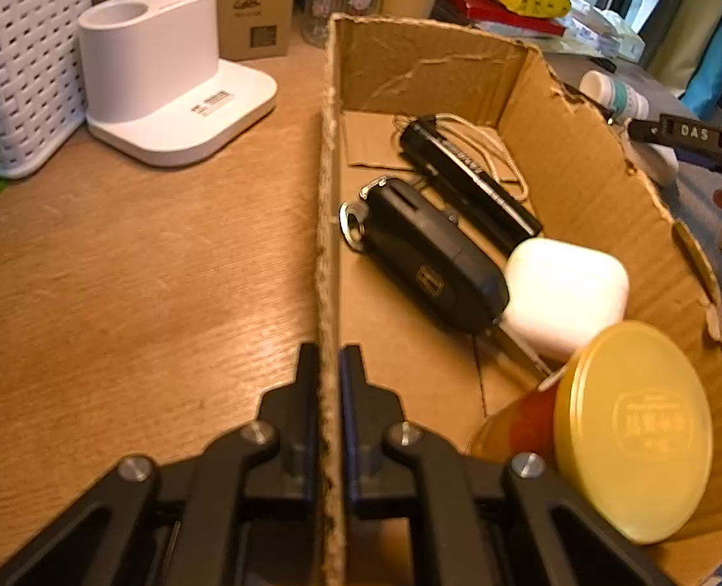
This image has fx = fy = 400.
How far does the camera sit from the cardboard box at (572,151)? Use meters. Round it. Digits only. 0.17
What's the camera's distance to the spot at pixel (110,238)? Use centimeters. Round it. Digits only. 15
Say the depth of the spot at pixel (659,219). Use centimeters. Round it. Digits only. 12
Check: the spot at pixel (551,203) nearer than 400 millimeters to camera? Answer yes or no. Yes.
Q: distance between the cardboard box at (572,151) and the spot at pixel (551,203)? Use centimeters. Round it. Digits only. 3
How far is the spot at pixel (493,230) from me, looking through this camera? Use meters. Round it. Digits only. 0.18
